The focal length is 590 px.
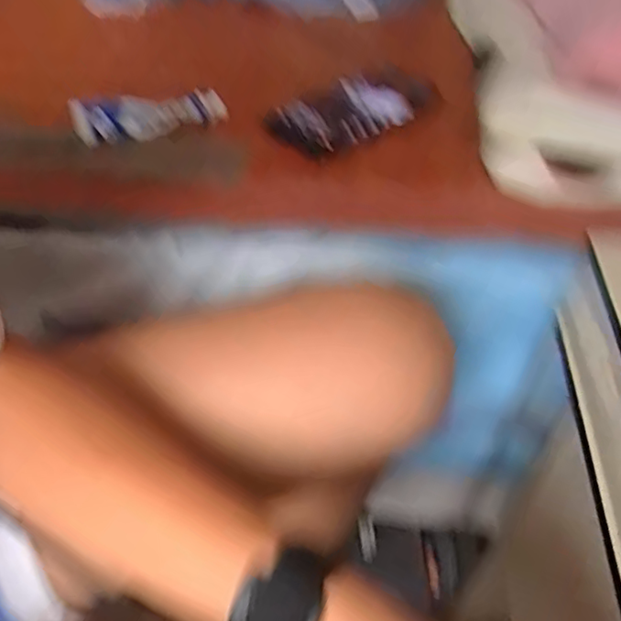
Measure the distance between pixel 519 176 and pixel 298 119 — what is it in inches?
7.71

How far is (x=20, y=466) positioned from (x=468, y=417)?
397 mm

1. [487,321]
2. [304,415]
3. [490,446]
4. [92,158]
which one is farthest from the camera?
[490,446]

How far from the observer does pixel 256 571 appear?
0.242 m

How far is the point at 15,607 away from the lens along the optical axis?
1.147 ft

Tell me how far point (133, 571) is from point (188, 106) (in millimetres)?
392

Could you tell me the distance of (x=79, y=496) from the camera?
27.5 cm

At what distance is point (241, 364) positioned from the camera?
1.154ft

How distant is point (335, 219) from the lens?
456 millimetres

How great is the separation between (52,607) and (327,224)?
12.41 inches

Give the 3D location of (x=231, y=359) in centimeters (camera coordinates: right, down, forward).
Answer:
(-4.8, 3.0, 35.3)

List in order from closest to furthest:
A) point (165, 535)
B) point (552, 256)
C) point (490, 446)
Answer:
point (165, 535), point (552, 256), point (490, 446)

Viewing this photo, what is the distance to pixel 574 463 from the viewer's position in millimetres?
519

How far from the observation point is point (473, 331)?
471 mm

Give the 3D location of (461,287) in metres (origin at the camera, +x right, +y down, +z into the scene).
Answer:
(0.113, -0.017, 0.439)

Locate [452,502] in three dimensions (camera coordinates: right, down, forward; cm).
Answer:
(18.0, 24.2, 74.1)

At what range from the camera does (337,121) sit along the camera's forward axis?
1.699 ft

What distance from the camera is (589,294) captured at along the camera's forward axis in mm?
371

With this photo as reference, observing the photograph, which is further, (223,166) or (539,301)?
(223,166)

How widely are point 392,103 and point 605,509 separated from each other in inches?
15.52

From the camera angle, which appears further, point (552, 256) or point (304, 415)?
point (552, 256)

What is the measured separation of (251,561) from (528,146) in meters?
0.366

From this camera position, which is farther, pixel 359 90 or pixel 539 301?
pixel 359 90
